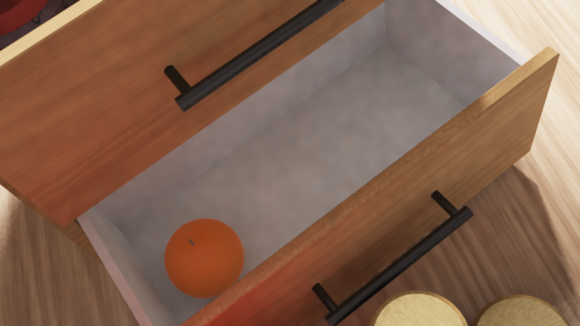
In terms of distance to the camera, between pixel (x=483, y=297) and pixel (x=256, y=163) the larger belongs to pixel (x=256, y=163).
The range from the camera to pixel (x=524, y=307) is 0.521 m.
The front-to-back separation from pixel (x=70, y=125) back to pixel (x=107, y=281) is 0.242 m.
The distance from the camera to pixel (x=312, y=39) is 0.488 m.
